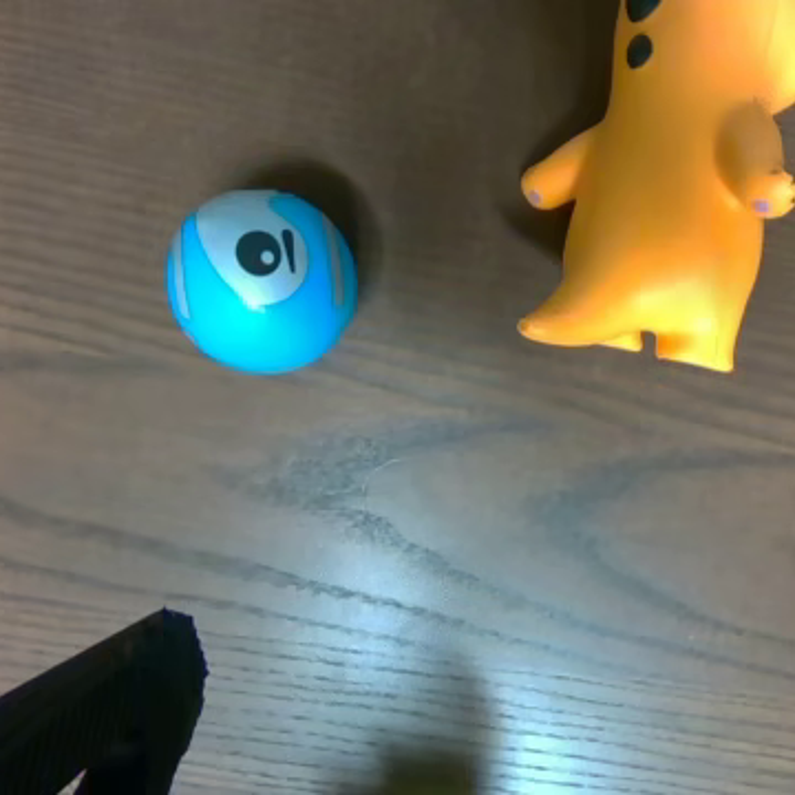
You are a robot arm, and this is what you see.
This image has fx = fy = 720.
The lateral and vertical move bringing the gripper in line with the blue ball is 7.0 centimeters to the left and 1.3 centimeters up.
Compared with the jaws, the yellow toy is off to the right.
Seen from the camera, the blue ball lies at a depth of 20.7 centimeters.
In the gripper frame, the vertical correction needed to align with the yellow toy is 3.6 centimeters up.
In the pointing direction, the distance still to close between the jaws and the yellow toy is 14.4 centimeters.
